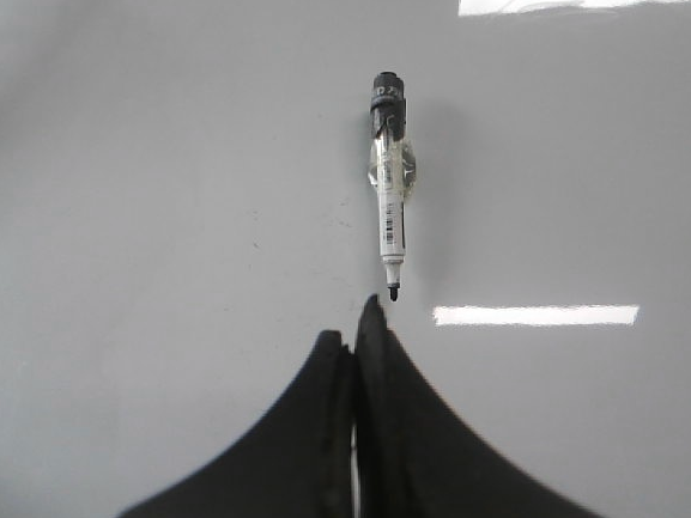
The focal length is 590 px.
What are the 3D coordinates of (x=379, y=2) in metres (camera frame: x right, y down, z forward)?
(0.022, -0.164, 0.372)

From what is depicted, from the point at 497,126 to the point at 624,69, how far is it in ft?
0.278

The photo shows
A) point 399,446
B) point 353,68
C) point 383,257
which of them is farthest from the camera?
point 353,68

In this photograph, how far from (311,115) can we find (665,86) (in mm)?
216

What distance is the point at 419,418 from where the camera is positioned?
8.2cm

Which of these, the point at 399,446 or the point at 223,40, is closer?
the point at 399,446

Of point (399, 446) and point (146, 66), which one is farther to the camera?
point (146, 66)

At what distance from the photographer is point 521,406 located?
0.334m

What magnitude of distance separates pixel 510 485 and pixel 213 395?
0.304 m

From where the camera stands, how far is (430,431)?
0.259 feet

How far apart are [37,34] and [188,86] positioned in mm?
112

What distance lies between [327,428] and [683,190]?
0.337m

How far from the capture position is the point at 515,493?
0.208 feet

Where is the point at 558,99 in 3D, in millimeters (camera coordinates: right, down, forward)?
(130, -97, 355)

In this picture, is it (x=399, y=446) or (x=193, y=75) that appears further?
(x=193, y=75)

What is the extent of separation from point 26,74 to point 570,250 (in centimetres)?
36.3

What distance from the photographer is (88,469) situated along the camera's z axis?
1.147ft

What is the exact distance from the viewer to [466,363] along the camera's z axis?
0.340 m

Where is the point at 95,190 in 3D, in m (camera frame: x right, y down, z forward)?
(-0.156, -0.043, 0.372)

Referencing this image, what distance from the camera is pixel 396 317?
0.346 metres

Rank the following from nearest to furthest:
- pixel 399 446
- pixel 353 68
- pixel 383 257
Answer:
pixel 399 446 → pixel 383 257 → pixel 353 68

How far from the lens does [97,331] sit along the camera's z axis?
36.0cm

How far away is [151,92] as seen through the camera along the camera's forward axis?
0.378m
